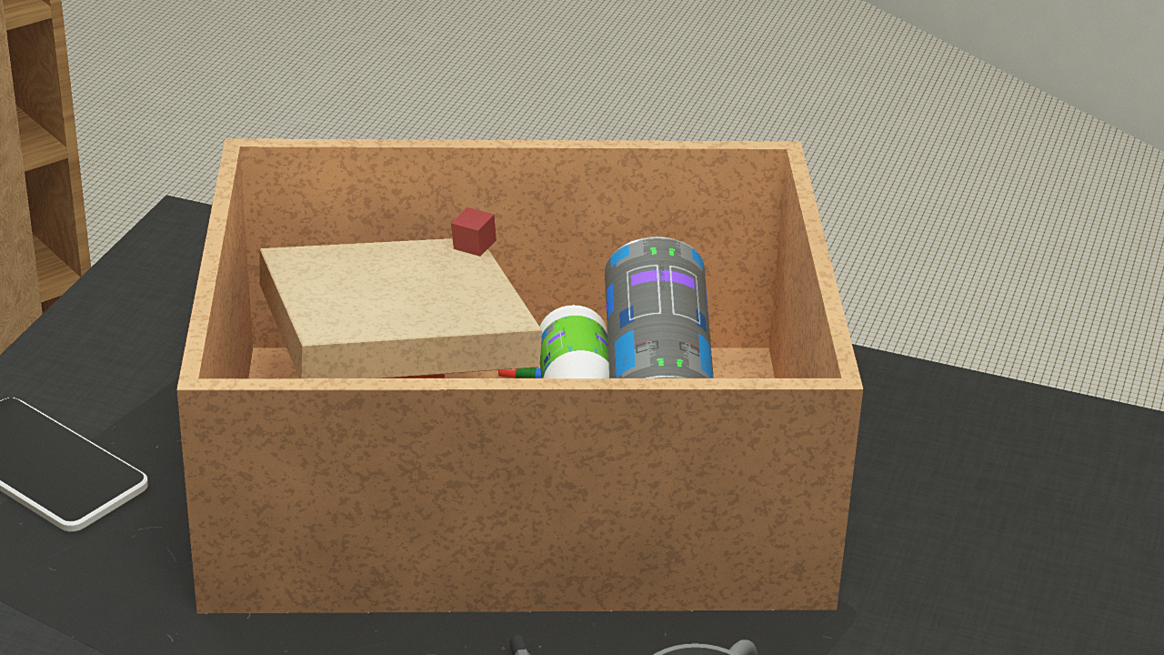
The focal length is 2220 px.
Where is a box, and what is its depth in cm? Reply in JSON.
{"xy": [396, 310], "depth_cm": 143.1}
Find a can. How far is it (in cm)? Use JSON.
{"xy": [657, 311], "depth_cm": 140.6}
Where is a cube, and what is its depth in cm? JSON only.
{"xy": [474, 231], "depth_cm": 150.9}
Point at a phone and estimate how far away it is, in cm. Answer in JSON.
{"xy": [60, 469], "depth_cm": 148.4}
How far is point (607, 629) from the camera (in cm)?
137.9
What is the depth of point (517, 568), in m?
1.371
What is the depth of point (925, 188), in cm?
371.3
